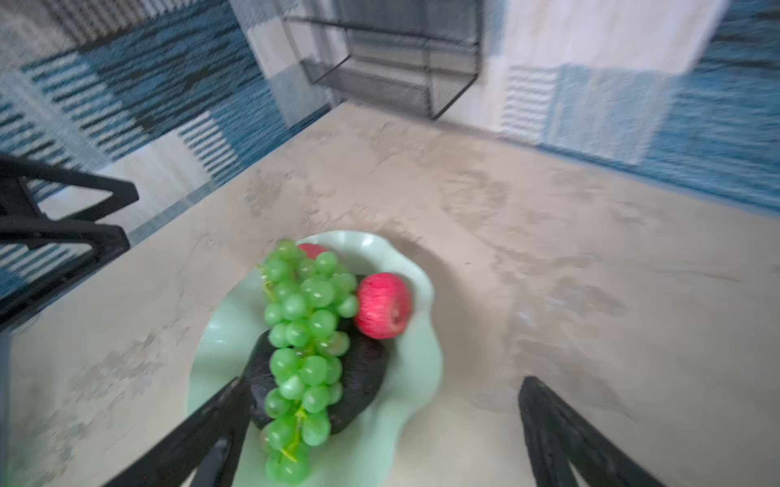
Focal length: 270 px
[request] Measured only along the gripper's pointing direction, how far away from the fingertips is the red fruit at (383, 293) (inches)?
[reply] 5.4 in
[request] How far am I from the fruit bowl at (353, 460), measured at the fingertips (inches)?
[reply] 5.9 in
